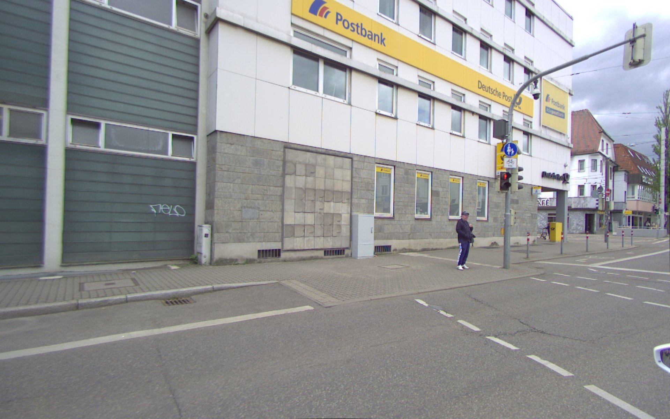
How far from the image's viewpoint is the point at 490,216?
17.8 m

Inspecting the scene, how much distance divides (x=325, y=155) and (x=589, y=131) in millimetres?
46133

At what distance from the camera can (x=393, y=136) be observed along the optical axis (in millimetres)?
13356

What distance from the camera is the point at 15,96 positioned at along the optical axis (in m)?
7.53

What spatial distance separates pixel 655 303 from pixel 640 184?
56.0m

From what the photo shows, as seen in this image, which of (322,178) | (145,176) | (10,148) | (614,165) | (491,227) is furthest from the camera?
(614,165)

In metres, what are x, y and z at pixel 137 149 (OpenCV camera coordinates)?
(-5.18, -1.56, 8.91)

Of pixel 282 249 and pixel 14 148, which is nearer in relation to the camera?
pixel 14 148

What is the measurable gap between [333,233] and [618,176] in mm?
54799

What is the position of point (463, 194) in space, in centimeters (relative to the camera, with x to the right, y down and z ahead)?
(595, -79, 1627)

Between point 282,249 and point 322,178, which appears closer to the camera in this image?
point 282,249

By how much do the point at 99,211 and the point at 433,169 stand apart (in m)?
12.0

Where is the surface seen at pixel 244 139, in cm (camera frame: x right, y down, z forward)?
(-264, -198, 968)

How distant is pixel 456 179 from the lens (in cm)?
1613

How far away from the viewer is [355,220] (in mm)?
11821

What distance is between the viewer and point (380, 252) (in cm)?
1265

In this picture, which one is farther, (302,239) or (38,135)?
(302,239)

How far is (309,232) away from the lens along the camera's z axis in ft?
36.3

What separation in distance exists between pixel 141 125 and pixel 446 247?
1204 centimetres

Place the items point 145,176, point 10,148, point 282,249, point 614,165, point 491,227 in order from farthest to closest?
point 614,165, point 491,227, point 282,249, point 145,176, point 10,148

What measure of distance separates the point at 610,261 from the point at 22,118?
17382 mm

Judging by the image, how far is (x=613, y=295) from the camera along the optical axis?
6.57 m

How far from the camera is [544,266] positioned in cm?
1052
